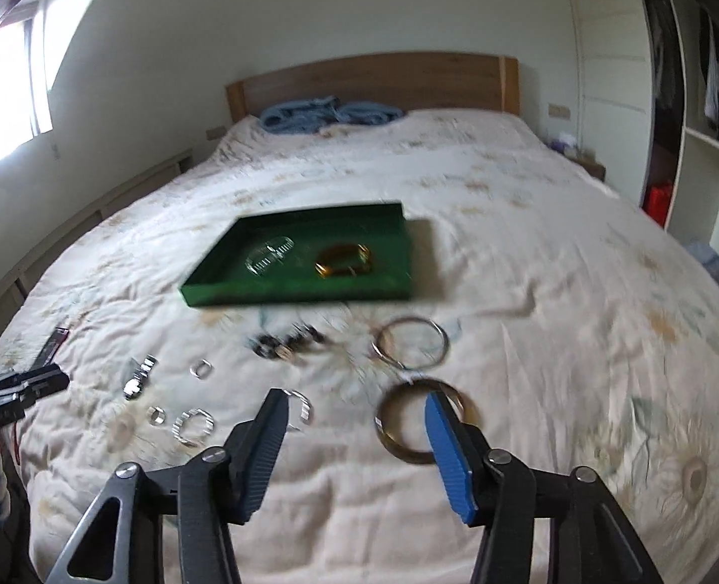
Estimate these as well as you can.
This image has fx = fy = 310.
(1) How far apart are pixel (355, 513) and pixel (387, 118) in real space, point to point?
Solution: Around 163.2 centimeters, point to point.
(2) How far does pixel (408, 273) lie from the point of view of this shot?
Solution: Around 33.2 centimeters.
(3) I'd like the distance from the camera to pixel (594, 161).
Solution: I'd estimate 140.3 centimeters.
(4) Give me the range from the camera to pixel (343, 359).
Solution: The depth is 28.4 centimeters.
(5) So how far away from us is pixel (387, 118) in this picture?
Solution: It's roughly 141.4 centimeters from the lens.
